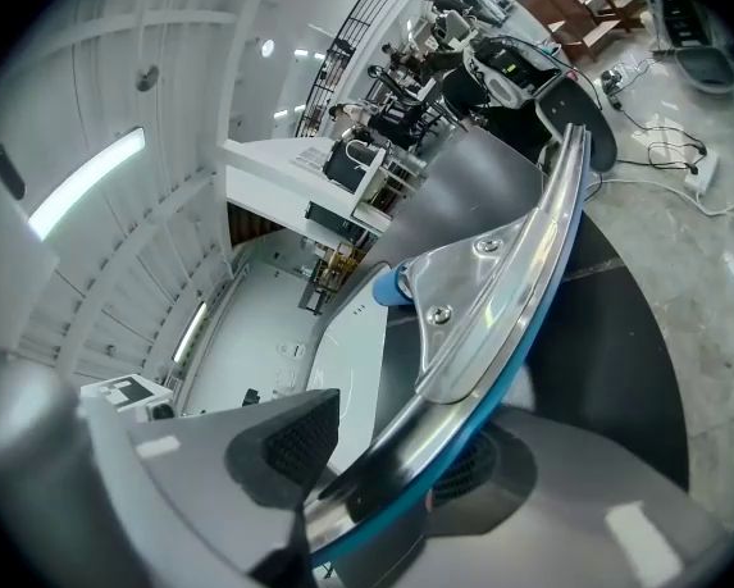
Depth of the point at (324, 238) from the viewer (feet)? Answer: Around 10.1 ft.
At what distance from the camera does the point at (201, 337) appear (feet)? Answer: Around 12.1 ft.
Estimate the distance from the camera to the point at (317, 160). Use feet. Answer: Around 11.8 ft.
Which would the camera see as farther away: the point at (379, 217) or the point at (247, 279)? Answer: The point at (247, 279).
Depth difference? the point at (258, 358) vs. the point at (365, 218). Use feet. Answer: Around 6.2 ft.
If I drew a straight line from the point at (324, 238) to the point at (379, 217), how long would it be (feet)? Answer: Around 3.7 ft.
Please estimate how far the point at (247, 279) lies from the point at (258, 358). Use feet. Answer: Around 6.6 ft.
